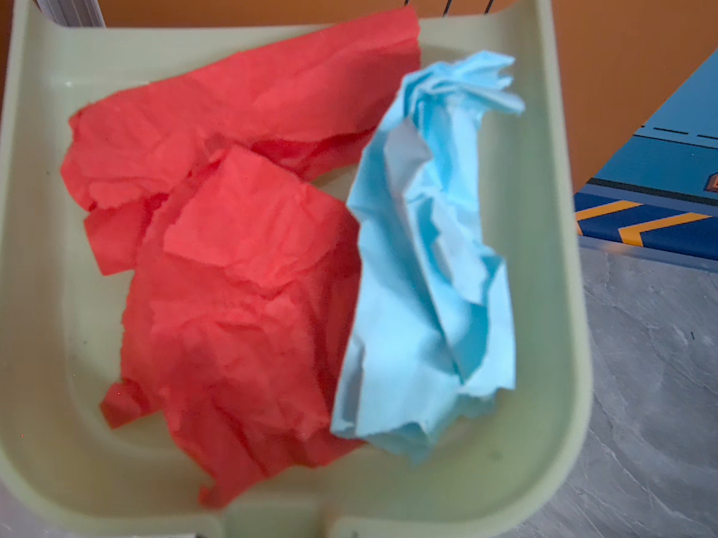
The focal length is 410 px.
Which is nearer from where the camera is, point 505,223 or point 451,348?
point 451,348

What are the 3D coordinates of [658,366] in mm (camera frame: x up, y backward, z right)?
(-112, -567, 346)

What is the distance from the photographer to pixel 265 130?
10.3 cm

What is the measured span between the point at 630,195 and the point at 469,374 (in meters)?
0.618

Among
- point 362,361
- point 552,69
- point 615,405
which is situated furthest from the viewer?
point 615,405

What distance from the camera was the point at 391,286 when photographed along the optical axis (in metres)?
0.083

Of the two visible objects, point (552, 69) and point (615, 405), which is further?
point (615, 405)

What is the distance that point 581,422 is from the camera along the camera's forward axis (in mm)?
82

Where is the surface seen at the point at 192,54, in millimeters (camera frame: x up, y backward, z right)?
(57, -113, -48)

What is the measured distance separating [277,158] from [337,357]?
51 millimetres

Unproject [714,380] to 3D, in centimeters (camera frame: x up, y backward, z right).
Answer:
(-12.5, -57.3, 40.6)

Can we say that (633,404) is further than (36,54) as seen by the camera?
Yes

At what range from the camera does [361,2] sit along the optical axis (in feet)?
1.360

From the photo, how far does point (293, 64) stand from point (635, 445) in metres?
0.564

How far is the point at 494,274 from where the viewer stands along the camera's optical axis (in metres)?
0.084

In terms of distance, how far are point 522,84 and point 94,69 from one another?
0.112 metres

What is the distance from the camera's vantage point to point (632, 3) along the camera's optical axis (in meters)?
0.419

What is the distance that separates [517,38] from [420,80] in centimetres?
3.8

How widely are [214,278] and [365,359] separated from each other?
0.117 feet

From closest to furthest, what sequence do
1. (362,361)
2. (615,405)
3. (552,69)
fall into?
(362,361) < (552,69) < (615,405)

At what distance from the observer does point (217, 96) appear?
0.101 meters

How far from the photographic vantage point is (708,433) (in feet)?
1.768

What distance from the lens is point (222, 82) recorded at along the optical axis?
10.2 centimetres
